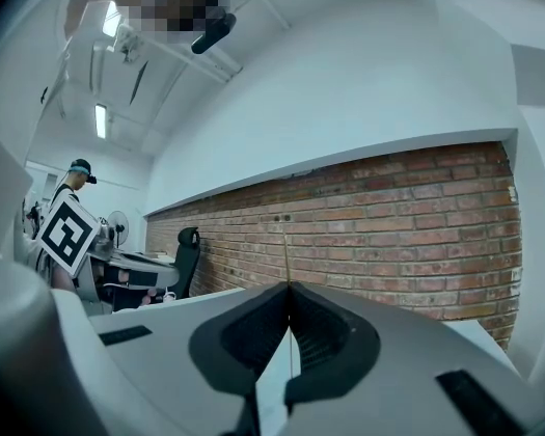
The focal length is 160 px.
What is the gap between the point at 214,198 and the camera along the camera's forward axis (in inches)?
52.58

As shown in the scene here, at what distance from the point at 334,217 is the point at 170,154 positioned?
2710 mm

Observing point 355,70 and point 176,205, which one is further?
point 176,205

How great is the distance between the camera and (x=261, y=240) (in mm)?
927

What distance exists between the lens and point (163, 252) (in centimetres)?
207.4

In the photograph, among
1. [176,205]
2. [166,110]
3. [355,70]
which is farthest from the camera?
[166,110]

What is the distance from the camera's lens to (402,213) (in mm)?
480

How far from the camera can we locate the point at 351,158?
0.566 m

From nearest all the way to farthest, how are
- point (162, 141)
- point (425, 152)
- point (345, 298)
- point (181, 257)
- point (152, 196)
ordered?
point (345, 298) < point (425, 152) < point (181, 257) < point (152, 196) < point (162, 141)

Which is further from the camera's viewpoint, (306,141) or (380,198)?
(306,141)

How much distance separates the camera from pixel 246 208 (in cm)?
104.5

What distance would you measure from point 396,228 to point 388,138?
13.40 inches

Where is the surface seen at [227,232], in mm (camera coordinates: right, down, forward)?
(-325, 103, 1146)

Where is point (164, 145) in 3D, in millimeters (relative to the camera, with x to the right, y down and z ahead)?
(-2340, -1469, 2875)

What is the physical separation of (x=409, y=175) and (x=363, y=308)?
663 mm

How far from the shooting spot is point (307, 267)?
0.716 m

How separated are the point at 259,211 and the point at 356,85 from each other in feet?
2.777

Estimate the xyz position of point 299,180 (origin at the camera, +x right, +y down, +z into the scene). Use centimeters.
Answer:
(14.0, -20.0, 80.3)

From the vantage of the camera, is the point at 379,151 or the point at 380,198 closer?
the point at 379,151

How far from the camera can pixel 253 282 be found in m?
0.923

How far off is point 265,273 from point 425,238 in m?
0.785

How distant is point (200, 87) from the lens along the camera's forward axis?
5.831ft

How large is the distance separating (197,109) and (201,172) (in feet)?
4.344
